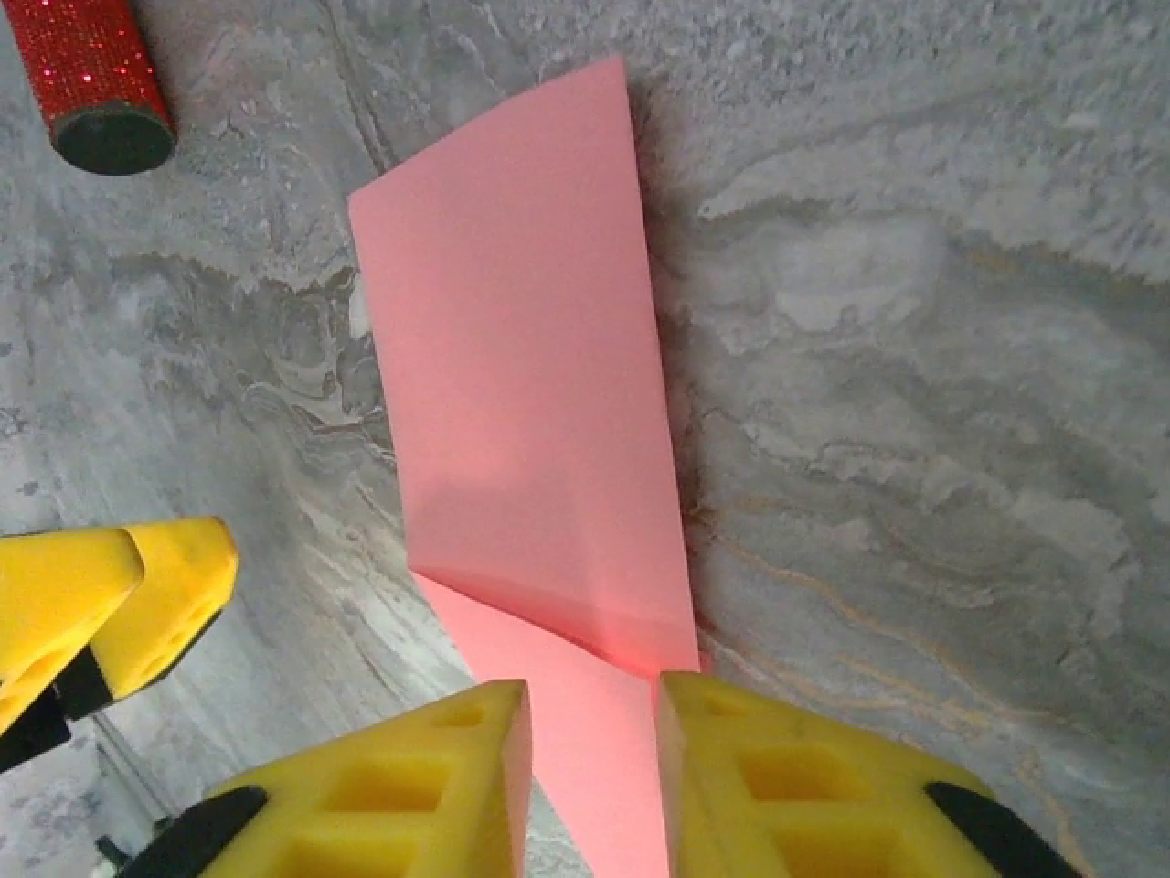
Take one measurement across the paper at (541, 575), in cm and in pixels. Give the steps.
Physical size ≈ 16.1 cm
Opposite edges: (484, 116), (575, 840)
Size in the image = √((575 − 484)² + (840 − 116)²) = 730 px
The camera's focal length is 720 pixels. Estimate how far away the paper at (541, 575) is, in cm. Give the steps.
Distance = focal length × physical size / size in the image = 720 × 16.1 / 730 = 15.9 cm
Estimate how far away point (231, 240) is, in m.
0.248
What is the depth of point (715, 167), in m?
0.113
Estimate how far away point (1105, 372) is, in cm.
8.2
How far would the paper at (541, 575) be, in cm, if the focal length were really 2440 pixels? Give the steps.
Distance = focal length × physical size / size in the image = 2440 × 16.1 / 730 = 53.8 cm
